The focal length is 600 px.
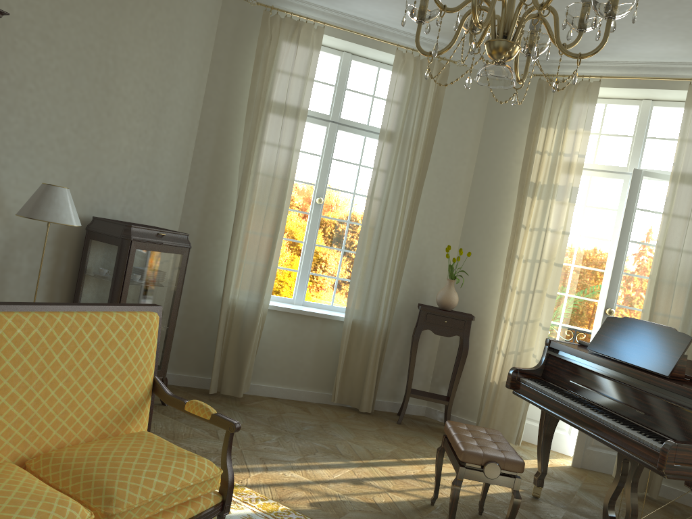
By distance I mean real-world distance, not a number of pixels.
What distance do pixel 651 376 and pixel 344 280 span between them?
10.6 ft

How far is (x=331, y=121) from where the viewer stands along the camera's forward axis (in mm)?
5929

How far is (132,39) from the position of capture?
457cm

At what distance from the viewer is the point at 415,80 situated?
5.58 m

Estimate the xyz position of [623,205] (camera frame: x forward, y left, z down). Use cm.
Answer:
(557, -258, -51)

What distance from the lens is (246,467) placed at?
389cm

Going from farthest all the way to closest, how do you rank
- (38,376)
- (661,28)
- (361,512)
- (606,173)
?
(606,173) > (661,28) > (361,512) > (38,376)

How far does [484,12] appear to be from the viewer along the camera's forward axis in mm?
2121

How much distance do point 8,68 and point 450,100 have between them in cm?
380

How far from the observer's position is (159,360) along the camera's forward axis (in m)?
4.66

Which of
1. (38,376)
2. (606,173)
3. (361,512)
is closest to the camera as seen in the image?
(38,376)

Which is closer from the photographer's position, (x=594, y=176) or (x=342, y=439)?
(x=342, y=439)

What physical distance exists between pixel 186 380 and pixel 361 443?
1722mm

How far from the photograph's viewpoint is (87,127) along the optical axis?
14.4 ft

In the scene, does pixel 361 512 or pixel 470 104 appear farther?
pixel 470 104

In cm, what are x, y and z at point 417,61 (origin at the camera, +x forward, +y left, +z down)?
(558, -66, -184)

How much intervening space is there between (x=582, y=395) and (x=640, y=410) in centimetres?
49

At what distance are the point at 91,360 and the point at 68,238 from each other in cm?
227

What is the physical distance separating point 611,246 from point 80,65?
15.5ft

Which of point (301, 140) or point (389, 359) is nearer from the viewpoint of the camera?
point (301, 140)

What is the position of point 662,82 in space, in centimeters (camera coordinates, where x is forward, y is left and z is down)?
(522, -276, -154)

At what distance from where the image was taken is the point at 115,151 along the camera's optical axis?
4.62 meters

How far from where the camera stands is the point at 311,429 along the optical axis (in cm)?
492
